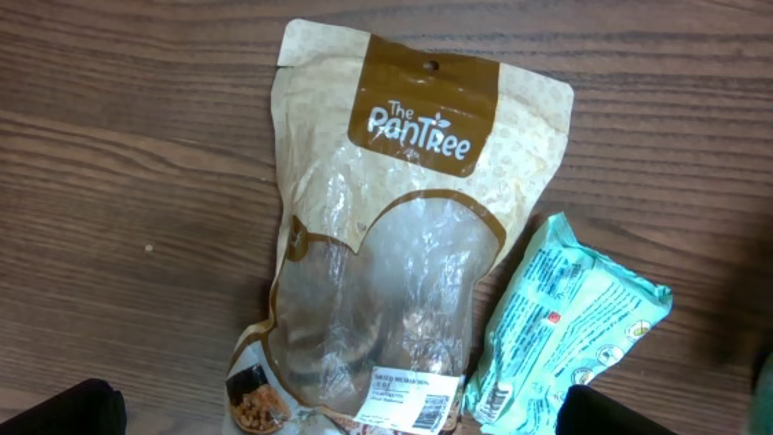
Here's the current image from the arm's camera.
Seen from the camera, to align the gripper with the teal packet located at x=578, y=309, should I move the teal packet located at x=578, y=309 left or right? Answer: left
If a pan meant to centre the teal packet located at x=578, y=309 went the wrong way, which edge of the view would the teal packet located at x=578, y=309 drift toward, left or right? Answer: right
